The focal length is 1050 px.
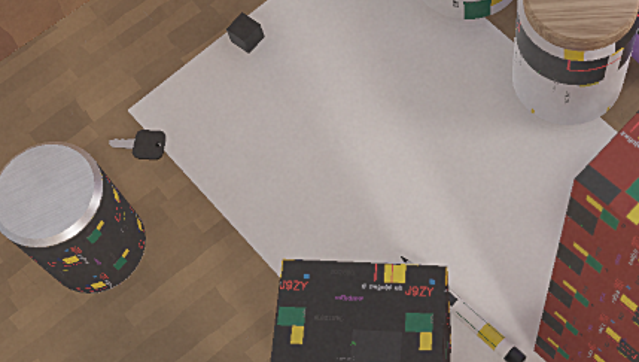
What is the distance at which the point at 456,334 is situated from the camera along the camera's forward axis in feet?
2.404

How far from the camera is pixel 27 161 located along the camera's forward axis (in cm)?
70.4

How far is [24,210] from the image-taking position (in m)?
0.690

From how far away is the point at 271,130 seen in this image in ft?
2.667

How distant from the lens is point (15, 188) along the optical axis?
69.7 cm

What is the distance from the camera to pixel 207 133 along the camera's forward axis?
0.819 metres
